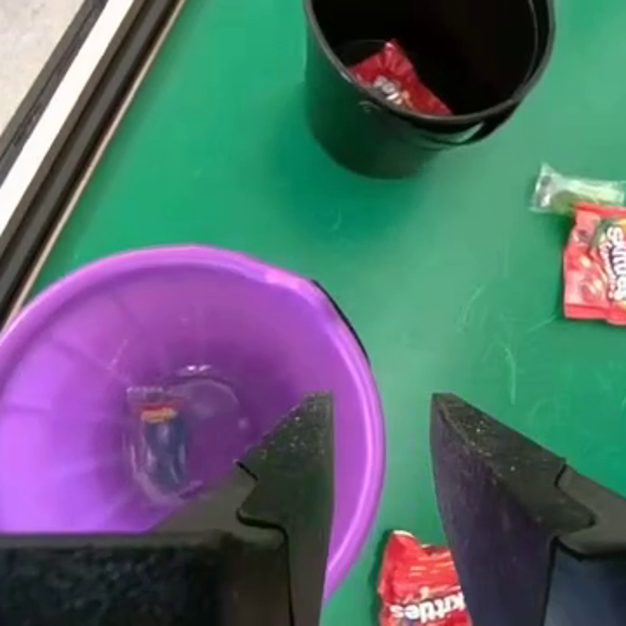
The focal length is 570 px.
Query: I want to know the distance between the gripper fingertips and the purple cup located at (195,320). Use millimetres. Digits only.
Result: 211
Query: Gripper needs to go left or right to reach the red candy packet located at (419,583)?
Result: right
Query: Approach-axis distance from fingertips to the red candy packet located at (419,583), please. Use millimetres. Digits only.
Result: 177
Query: The black cup located at (477,42): still ahead of the fingertips after they advance 600 mm in the direction they face?
Result: no
